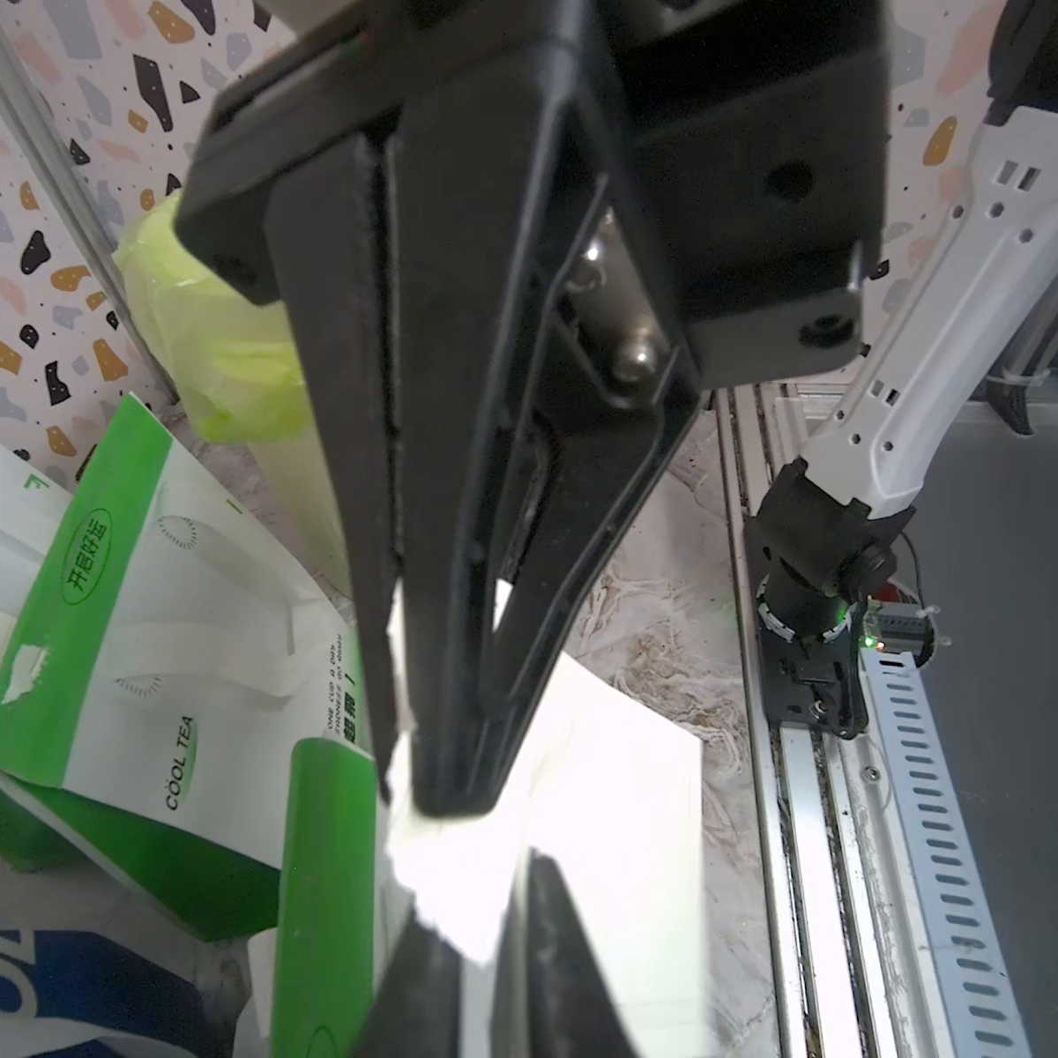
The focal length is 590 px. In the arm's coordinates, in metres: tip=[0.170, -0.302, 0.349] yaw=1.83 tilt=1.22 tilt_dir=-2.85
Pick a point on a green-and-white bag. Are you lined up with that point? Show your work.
Green-and-white bag: pixel (122, 725)
Going straight down, the gripper lands at: (499, 887)
Error right in the picture ≈ -0.170 m
Error up in the picture ≈ 0.093 m
Picture right, in the arm's axes = (cos(yaw), sin(yaw)) = (cos(1.83), sin(1.83)) = (-0.256, 0.967)
Picture up, in the arm's axes = (-sin(yaw), cos(yaw)) = (-0.967, -0.256)
Move = error right × picture right + error up × picture up = -0.170 × (-0.256, 0.967) + 0.093 × (-0.967, -0.256) = (-0.046, -0.188) m
Goal = tip + move = (0.170, -0.302) + (-0.046, -0.188) = (0.124, -0.490) m
Distance to move = √((-0.046)² + (-0.188)²) = 0.194 m
Lined up (within 0.02 m)? 0.194 ≥ 0.02, so no
